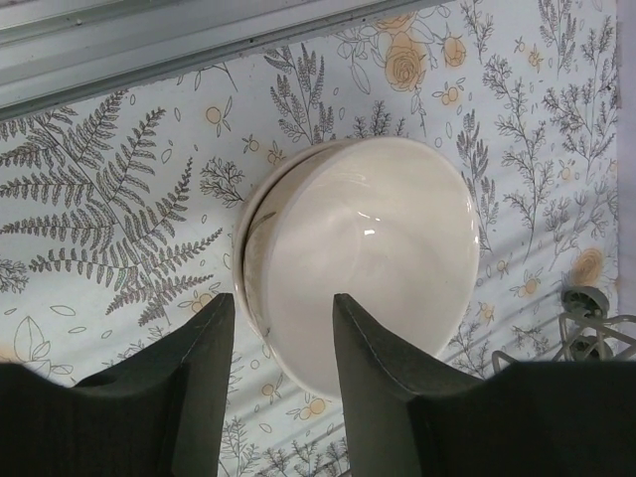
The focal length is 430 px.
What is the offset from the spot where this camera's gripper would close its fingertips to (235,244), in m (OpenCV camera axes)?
(-0.037, -0.017, 0.097)

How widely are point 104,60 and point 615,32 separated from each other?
0.36 metres

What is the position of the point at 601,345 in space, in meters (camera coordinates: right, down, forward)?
(0.231, 0.087, 0.359)

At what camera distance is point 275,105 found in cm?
24.2

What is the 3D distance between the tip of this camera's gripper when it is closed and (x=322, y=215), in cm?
9.5

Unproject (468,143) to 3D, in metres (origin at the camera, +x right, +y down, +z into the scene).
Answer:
(0.104, -0.066, 0.304)

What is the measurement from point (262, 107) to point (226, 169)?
0.132 ft

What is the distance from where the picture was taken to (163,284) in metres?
0.24

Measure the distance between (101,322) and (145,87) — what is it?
0.421 feet

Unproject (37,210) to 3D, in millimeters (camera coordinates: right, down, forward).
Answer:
(-140, -14, 204)

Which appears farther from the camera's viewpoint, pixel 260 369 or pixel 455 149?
pixel 455 149

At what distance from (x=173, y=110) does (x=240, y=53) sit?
0.160 ft

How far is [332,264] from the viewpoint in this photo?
245 millimetres

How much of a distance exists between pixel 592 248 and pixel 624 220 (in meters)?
0.04

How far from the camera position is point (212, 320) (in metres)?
0.11

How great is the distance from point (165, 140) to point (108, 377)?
173 millimetres

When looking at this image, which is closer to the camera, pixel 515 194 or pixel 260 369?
pixel 260 369

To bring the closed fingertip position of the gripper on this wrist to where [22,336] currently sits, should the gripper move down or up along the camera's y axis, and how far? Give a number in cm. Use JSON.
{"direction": "down", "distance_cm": 3.1}

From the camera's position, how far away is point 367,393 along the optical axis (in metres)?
0.08

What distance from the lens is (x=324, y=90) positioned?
252 mm

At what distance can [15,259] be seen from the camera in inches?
8.06

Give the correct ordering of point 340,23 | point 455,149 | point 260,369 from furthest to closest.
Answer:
point 455,149
point 260,369
point 340,23

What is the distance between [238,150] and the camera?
0.24 metres

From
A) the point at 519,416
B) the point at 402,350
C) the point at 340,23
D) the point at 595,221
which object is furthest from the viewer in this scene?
the point at 595,221

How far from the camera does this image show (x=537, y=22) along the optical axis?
11.98 inches

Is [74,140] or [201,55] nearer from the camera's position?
[74,140]

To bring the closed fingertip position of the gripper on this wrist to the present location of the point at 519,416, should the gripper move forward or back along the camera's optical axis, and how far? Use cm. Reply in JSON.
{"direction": "back", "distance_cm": 11.3}
